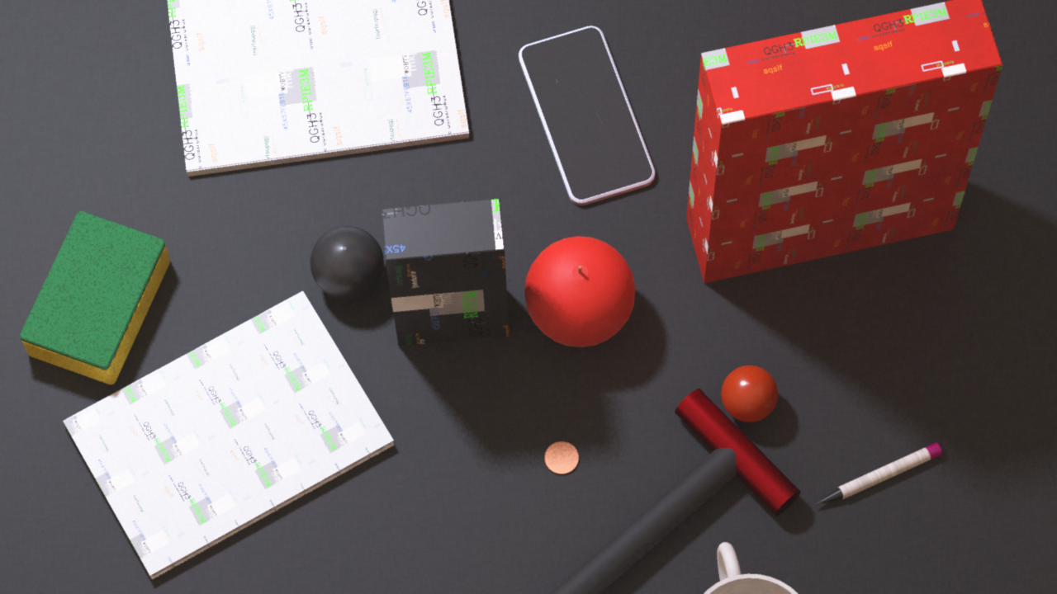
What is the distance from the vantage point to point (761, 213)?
7.206 feet

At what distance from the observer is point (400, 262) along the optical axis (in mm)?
2132

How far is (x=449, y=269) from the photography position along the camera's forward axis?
2.15 meters

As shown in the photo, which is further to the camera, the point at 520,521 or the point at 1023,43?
the point at 1023,43

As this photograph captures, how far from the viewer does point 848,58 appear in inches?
80.78

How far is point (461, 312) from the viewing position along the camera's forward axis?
2.23 m

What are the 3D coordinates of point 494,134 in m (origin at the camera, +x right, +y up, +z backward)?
(-0.027, 0.128, -2.351)

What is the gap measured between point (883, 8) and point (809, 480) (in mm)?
406

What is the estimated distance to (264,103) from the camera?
7.719 feet

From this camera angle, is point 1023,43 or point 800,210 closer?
point 800,210

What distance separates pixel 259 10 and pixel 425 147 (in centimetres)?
17.9

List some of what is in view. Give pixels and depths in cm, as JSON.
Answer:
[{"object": "coin", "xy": [561, 458], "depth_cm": 224.6}, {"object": "book", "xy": [312, 79], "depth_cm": 236.0}]

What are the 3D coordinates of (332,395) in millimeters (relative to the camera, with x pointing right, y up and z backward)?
(-149, -75, -2258)

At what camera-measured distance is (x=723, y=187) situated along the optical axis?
2.14 m

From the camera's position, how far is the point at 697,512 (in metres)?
2.23

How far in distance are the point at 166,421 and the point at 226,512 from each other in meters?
0.09

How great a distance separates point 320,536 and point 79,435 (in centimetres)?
20.0
